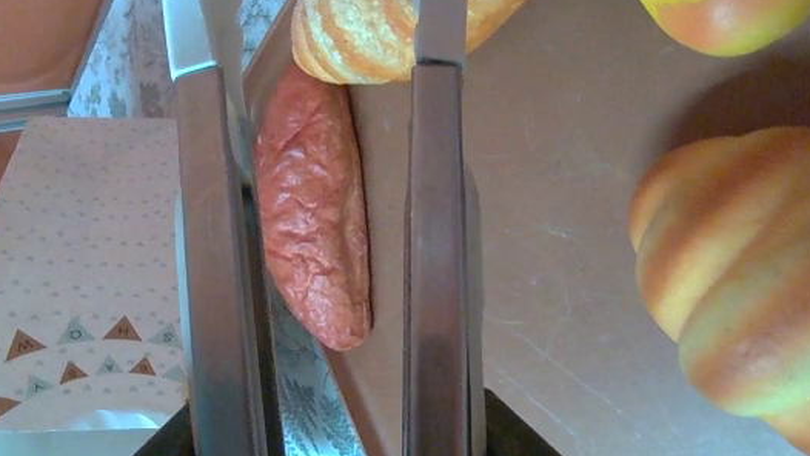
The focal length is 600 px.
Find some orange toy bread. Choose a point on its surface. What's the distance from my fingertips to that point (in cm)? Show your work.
Where the fingertips would meet: at (341, 419), depth: about 9.6 cm
Orange toy bread: at (724, 211), depth: about 13.1 cm
Ahead = object depth - fingertip depth = 13.1 - 9.6 = 3.5 cm
Right of the fingertips: about 8.5 cm
Down from the fingertips: about -3.4 cm
Distance = sqrt(ahead^2 + right^2 + down^2) = sqrt(3.5^2 + 8.5^2 + (-3.4)^2) = 9.8 cm
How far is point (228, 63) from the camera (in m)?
0.081
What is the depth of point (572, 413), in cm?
22.4
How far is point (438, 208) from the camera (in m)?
0.076
